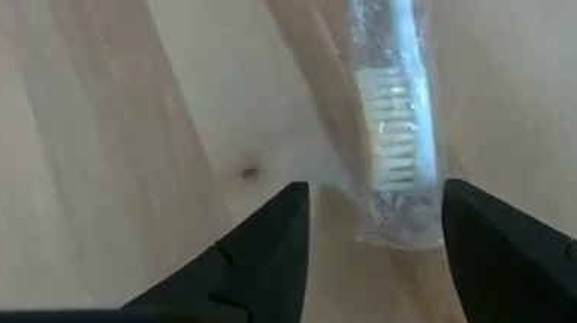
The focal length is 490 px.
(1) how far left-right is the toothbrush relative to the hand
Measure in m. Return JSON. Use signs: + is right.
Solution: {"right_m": 0.003}
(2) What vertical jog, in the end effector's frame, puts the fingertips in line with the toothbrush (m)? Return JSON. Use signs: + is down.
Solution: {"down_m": -0.022}
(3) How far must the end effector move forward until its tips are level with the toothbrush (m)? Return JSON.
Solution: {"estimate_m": 0.020}
